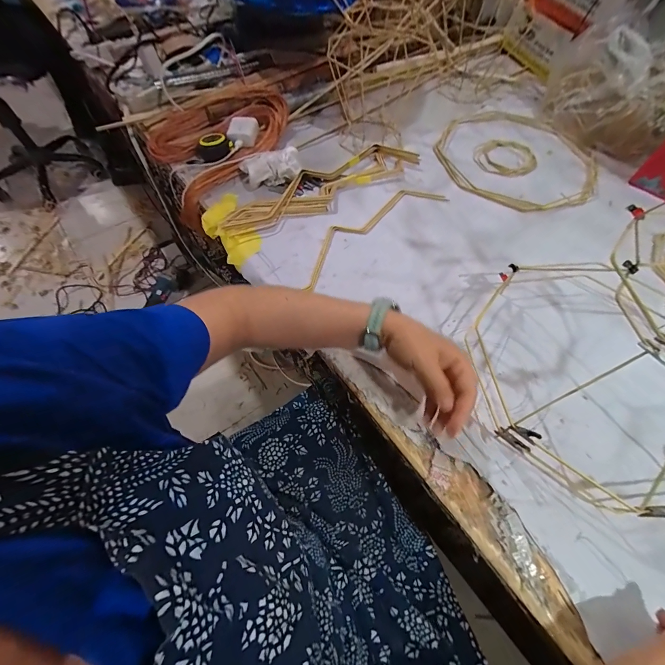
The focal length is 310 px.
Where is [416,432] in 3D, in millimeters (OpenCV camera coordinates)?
(106, 126, 395)

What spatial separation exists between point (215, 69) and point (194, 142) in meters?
0.29

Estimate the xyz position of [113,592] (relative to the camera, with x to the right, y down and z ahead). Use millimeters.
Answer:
(-118, 140, 170)

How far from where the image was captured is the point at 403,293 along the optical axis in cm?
50.2

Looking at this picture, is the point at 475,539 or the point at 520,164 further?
the point at 520,164

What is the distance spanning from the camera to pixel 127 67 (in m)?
0.75

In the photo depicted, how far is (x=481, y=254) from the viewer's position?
54.8cm

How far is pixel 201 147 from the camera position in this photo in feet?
2.05

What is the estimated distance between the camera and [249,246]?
1.769 ft

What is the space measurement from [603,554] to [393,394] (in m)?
0.27

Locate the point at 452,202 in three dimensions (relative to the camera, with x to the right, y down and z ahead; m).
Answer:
(0.236, -0.255, 0.615)

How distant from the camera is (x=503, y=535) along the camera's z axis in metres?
0.34

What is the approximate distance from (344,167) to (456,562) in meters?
0.71

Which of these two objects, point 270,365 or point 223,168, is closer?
point 223,168

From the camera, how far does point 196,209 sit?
599 millimetres

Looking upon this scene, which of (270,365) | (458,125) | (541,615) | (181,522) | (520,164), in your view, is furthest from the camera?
(270,365)

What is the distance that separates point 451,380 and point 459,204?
0.42 meters

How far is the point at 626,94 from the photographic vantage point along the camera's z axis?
0.66 metres

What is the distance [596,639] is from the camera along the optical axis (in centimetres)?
30.6

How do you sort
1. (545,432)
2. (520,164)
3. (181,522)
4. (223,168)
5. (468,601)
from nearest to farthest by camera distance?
(181,522) < (545,432) < (223,168) < (520,164) < (468,601)

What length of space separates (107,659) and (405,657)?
374 mm

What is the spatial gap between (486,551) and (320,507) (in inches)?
9.02
